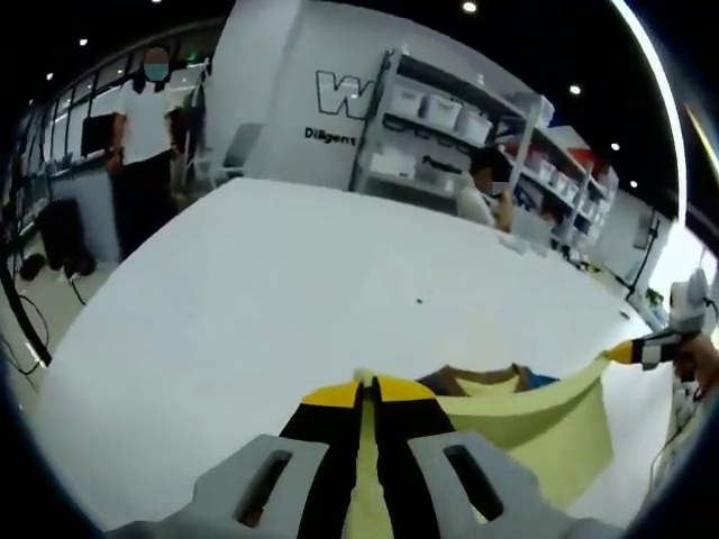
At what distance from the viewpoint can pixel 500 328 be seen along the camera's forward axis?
1.115 feet

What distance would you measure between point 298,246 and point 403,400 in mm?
364

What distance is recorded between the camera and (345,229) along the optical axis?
52.6 cm

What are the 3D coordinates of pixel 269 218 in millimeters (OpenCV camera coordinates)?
(-207, -111, 485)

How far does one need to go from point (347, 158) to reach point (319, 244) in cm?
209.9

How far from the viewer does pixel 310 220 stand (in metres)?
0.525

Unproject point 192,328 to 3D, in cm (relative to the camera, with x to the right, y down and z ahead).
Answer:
(-18.5, 6.4, 20.3)

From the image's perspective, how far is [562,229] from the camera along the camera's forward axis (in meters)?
2.505

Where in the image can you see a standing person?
(140, 111)

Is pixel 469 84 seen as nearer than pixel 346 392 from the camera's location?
No

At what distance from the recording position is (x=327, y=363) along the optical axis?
0.732ft

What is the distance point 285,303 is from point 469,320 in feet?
0.879

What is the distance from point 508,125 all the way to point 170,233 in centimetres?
329.1

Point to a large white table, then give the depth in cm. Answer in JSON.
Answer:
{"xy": [257, 281], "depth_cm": 30.2}

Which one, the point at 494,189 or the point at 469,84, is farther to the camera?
the point at 469,84

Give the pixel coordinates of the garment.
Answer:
(540, 421)

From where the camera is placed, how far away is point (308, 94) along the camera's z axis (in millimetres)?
1799

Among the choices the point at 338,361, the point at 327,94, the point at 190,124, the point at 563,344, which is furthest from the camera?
the point at 327,94

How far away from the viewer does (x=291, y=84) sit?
1.692 meters

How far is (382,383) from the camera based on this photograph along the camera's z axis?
0.099 meters
